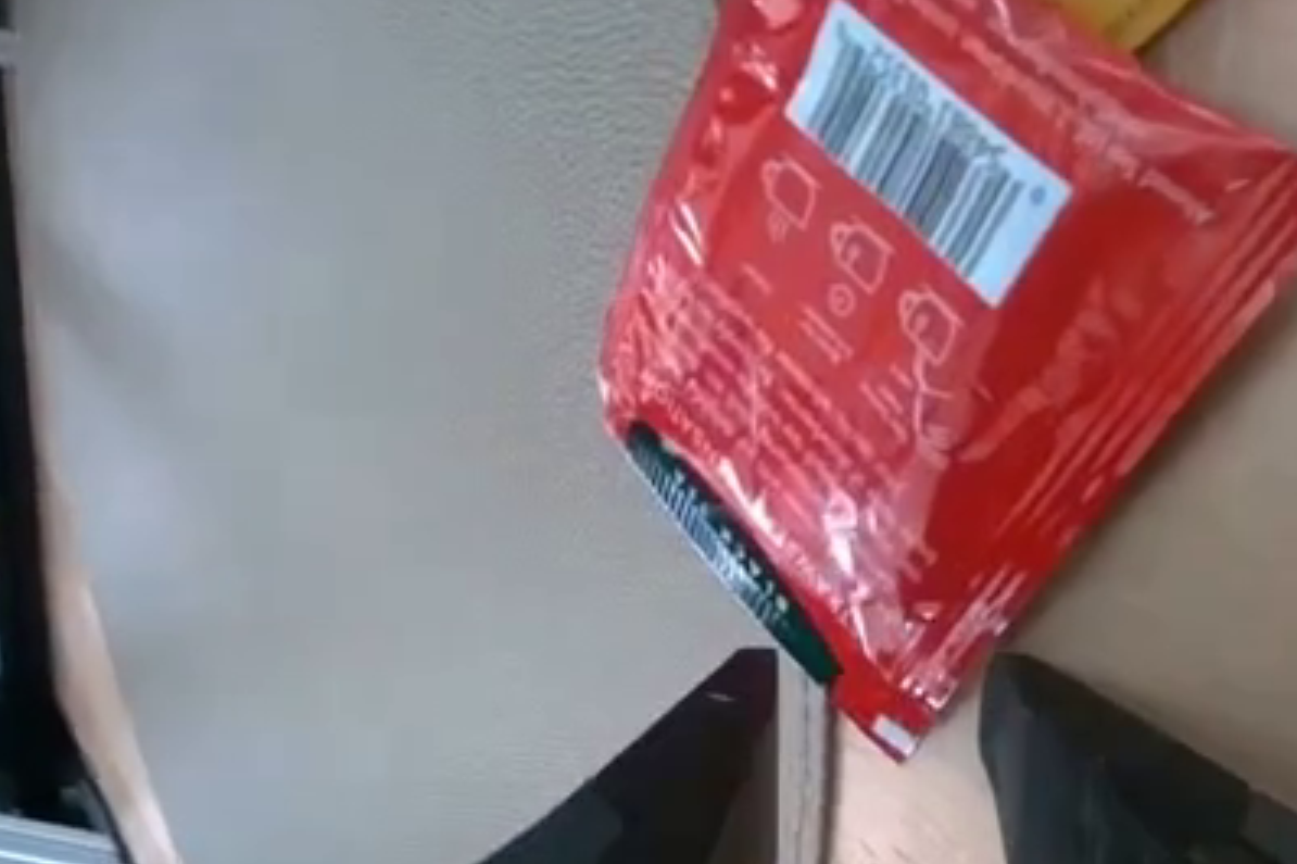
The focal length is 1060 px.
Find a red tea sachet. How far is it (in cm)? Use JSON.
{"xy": [940, 304], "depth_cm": 8.9}
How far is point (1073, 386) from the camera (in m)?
0.085
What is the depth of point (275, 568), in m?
0.237
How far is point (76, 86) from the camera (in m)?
0.273
